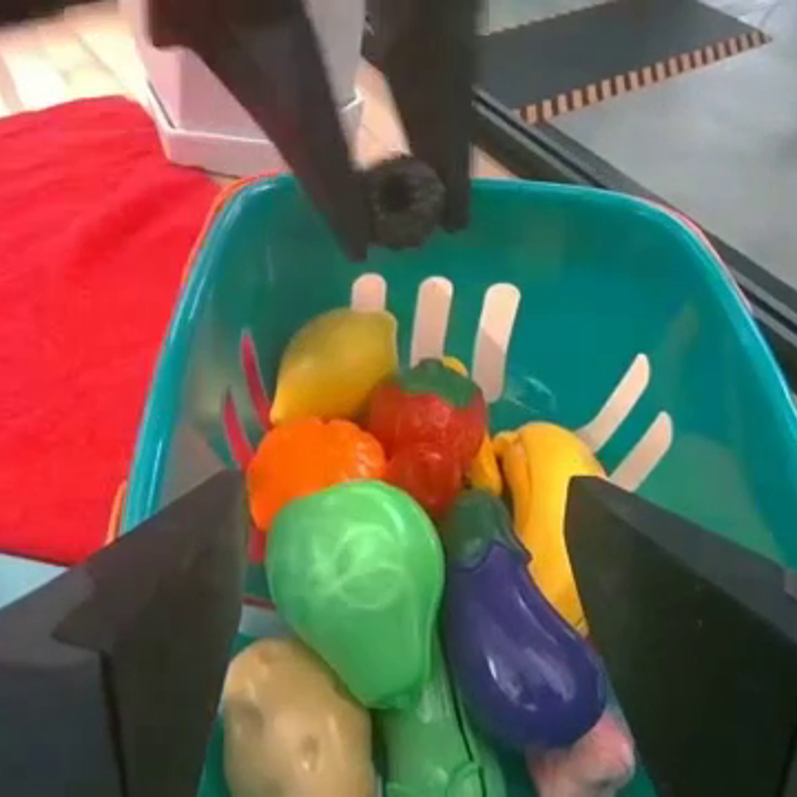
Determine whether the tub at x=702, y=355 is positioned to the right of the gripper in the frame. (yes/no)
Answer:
yes
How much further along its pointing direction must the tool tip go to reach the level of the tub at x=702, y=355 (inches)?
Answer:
about 4.3 inches
